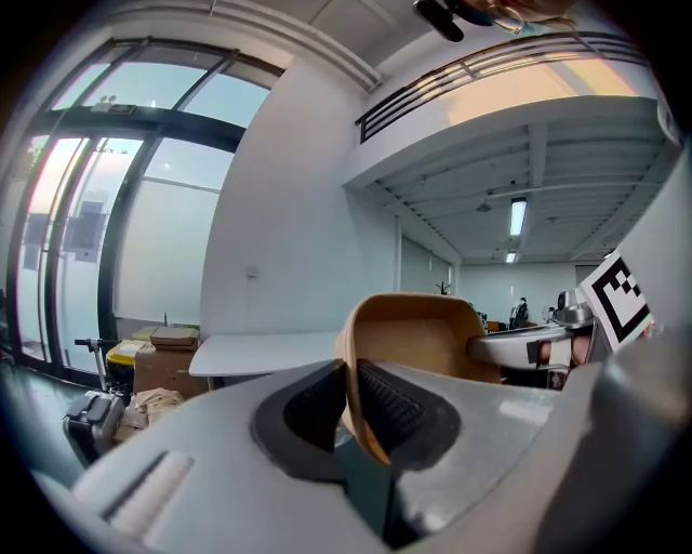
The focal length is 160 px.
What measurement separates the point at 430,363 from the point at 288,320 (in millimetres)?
1350

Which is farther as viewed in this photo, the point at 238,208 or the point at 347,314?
the point at 347,314

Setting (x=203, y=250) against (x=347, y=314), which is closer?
(x=203, y=250)

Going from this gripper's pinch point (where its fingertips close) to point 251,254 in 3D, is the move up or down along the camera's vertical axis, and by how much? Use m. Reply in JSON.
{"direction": "up", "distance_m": 0.241}

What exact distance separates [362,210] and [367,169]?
1.779 feet

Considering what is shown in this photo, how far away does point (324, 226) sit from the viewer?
1.574 meters

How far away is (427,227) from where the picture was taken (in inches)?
114.40

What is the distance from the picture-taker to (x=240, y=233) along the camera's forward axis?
108.0cm

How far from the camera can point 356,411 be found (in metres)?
0.088

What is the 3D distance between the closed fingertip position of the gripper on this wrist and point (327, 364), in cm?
2.6

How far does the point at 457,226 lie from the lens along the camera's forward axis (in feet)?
9.083

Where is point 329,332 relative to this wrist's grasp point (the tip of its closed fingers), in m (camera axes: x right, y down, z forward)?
(-0.177, 0.428, 1.300)

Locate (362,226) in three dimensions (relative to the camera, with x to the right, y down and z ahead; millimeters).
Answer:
(177, -637, 1918)

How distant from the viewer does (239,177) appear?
1.033 m

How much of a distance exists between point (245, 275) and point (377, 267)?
1.534 m

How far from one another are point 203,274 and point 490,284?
6120mm

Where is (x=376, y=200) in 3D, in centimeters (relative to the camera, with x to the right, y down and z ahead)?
(38.4, -105.3, 204.3)

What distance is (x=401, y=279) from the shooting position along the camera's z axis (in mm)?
2750

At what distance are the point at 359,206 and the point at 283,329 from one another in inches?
62.97

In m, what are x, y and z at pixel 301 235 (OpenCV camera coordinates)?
(-0.425, -0.396, 1.412)

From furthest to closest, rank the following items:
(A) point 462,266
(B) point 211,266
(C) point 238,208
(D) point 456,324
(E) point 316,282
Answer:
(A) point 462,266 → (E) point 316,282 → (C) point 238,208 → (B) point 211,266 → (D) point 456,324

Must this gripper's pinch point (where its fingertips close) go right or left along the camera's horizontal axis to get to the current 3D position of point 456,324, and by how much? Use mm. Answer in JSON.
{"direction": "right", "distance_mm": 117}

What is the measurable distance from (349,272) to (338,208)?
712 mm

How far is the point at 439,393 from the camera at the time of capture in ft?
0.184

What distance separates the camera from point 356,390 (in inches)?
3.71

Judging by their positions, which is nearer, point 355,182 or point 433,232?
point 355,182

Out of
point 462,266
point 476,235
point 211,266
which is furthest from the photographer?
point 462,266
